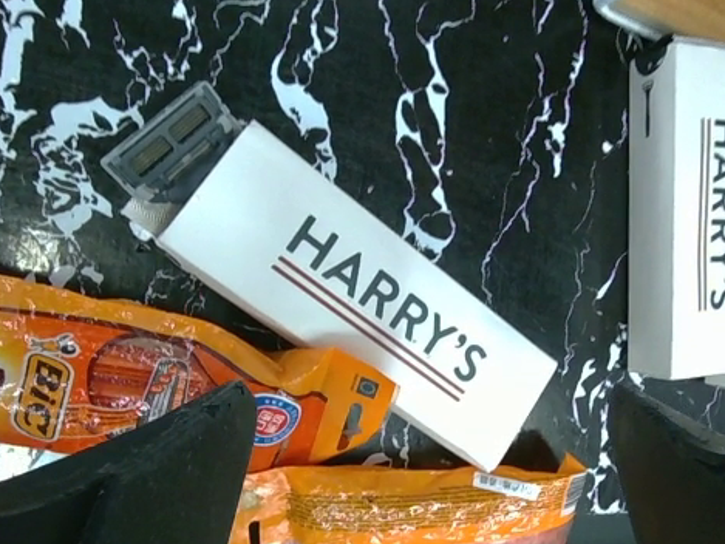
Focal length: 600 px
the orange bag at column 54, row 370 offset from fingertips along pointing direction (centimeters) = 3
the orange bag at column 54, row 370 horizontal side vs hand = left
